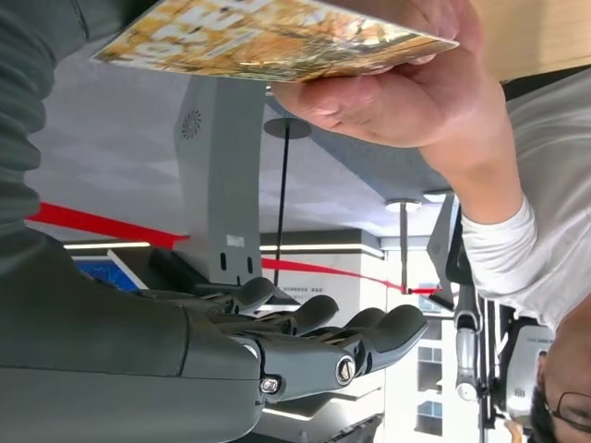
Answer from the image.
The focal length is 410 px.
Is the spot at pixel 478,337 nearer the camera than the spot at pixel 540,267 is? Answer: Nope
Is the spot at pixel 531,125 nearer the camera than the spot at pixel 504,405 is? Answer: Yep
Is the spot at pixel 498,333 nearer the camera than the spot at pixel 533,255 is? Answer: Nope
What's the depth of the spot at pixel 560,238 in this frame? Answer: Roughly 23.8 in
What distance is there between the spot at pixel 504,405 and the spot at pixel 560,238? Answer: Roughly 39.7 in
